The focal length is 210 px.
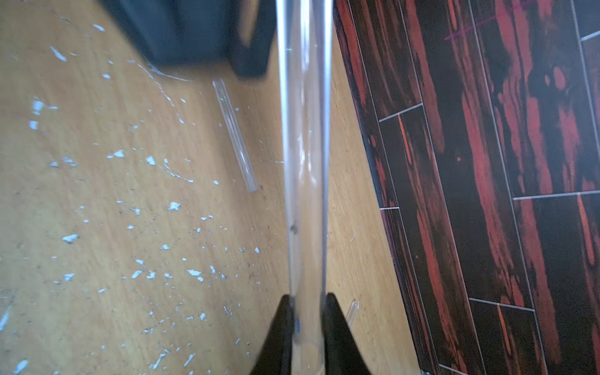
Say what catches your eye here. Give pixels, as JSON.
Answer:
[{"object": "held tube", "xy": [305, 162]}]

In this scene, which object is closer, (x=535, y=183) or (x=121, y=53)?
(x=121, y=53)

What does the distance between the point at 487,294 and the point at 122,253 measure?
677mm

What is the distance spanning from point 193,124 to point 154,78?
0.057 metres

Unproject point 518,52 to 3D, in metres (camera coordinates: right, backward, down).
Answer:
(0.374, -0.364, -0.218)

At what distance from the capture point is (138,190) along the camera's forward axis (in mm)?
211

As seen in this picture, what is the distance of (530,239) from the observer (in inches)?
16.06

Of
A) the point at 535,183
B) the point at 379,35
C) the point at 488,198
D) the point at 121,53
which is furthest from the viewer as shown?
the point at 379,35

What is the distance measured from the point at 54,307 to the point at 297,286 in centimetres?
21.2

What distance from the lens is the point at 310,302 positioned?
0.296 ft

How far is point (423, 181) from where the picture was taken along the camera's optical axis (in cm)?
51.3

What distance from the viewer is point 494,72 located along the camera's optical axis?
389mm

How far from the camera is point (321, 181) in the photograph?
0.241 feet

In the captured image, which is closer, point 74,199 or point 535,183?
point 74,199

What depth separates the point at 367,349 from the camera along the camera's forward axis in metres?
0.453

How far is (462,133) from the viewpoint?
0.440 meters

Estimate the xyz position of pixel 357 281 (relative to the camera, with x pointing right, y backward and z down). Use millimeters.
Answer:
(117, -458, 195)

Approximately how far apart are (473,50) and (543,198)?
289mm
